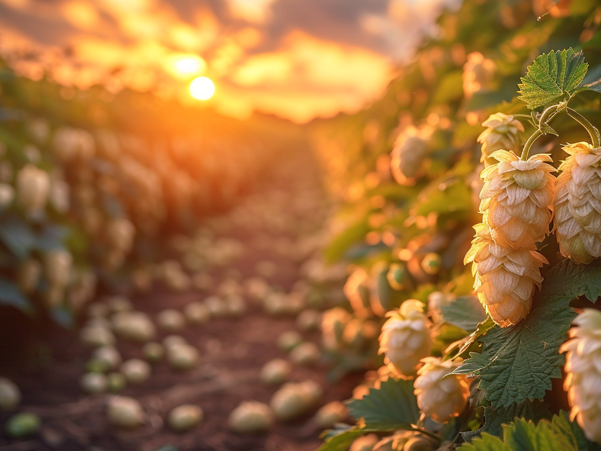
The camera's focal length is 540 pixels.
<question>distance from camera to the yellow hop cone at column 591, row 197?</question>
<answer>about 231 millimetres</answer>
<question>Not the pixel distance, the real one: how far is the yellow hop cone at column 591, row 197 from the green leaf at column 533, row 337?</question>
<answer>about 71 millimetres</answer>
